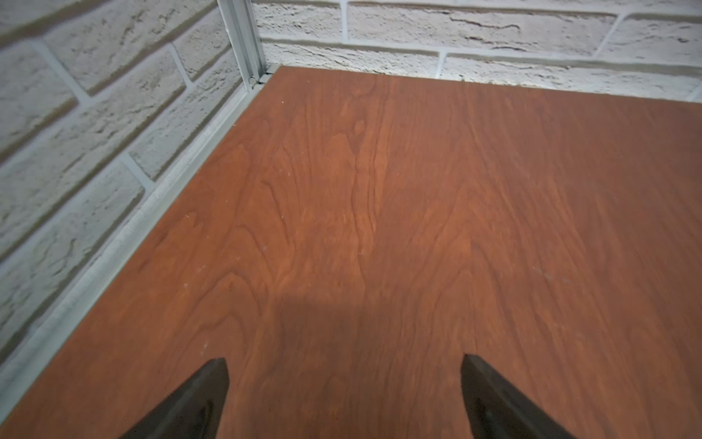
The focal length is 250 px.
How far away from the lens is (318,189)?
0.757 feet

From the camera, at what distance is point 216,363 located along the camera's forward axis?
89 millimetres

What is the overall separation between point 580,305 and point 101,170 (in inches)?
16.05

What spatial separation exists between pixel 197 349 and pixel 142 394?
34 mm

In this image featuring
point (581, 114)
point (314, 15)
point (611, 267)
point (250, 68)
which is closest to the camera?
point (611, 267)

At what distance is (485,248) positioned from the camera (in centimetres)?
19.2

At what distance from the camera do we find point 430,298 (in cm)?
17.1

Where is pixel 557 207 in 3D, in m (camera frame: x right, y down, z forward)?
(0.181, -0.015, 0.211)

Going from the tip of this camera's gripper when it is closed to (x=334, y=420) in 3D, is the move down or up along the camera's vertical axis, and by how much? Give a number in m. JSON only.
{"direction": "down", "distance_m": 0.050}

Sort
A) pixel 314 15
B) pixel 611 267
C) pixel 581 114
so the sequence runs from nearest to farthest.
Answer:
pixel 611 267, pixel 581 114, pixel 314 15

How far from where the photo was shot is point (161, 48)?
272 millimetres

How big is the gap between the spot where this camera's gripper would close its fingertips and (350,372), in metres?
0.062

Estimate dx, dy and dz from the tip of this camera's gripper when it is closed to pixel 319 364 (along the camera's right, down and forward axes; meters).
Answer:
(-0.016, 0.029, 0.056)

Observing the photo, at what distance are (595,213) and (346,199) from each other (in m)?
0.210

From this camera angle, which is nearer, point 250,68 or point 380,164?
point 380,164

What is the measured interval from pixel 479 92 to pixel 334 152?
8.14 inches

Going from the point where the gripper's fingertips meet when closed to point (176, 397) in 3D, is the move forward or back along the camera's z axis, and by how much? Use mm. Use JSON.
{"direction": "back", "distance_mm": 22}

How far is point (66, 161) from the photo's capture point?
0.679 feet

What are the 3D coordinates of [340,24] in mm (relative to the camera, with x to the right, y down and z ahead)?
(-8, -272, 354)

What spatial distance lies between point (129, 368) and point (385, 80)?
377 mm

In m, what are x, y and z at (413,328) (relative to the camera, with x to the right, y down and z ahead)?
(0.045, 0.062, 0.161)

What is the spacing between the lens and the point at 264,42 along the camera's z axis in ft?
1.307

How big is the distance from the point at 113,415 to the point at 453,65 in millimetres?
480

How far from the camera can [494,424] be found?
77 mm

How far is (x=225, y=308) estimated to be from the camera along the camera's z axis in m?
0.173

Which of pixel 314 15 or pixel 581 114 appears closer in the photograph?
pixel 581 114

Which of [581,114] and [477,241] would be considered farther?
[581,114]
